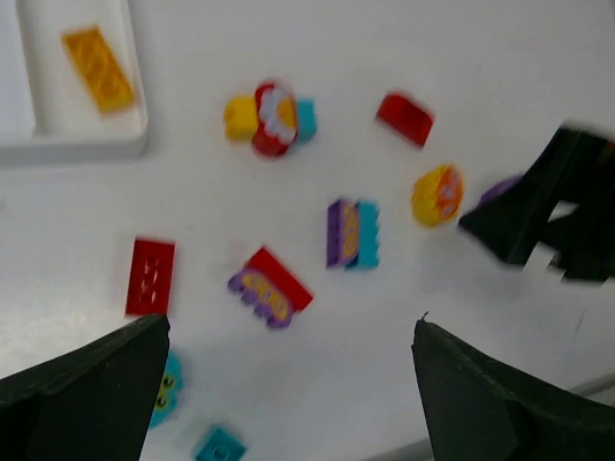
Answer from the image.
### Would shifting the gripper to the right, as the camera sees it, shrink its sideways misalignment with the small teal brick located at (x=220, y=452)?
[1] no
[2] yes
1

### If the photo were rotated 90 degrees clockwise, would the small teal brick located at (x=220, y=452) appear below or above the lego located at (x=92, y=57)?
[1] below
[2] above
1

### If a level laser beam moves upward across the image from its bottom, which of the small teal brick located at (x=220, y=452) or the lego located at (x=92, y=57) does it cross first?
[1] the lego
[2] the small teal brick
2

### Which of the small teal brick located at (x=220, y=452) or the lego located at (x=92, y=57) has the larger y coordinate if y increases downward in the image?
[1] the lego
[2] the small teal brick
2

